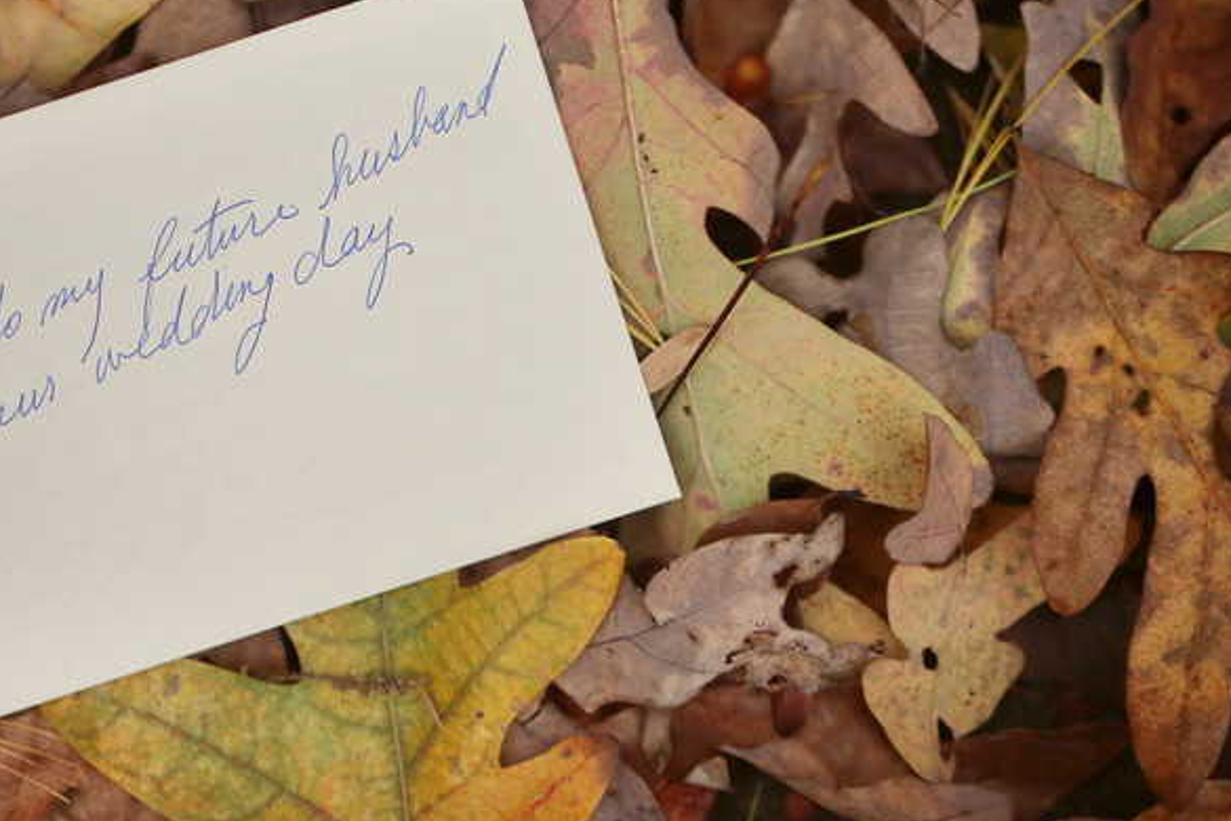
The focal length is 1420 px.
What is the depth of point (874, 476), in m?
0.247
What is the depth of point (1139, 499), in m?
0.253
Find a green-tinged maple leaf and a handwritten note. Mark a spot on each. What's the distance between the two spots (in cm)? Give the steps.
Green-tinged maple leaf: pixel (377, 758), depth ≈ 24.3 cm
Handwritten note: pixel (205, 354), depth ≈ 25.6 cm
Gap across the image ≈ 7.7 cm
Depth gap = 25.6 - 24.3 = 1.3 cm
Straight-line distance = √(gap across the image² + depth gap²) = √(7.7² + 1.3²) = 7.8 cm
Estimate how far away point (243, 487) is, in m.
0.255
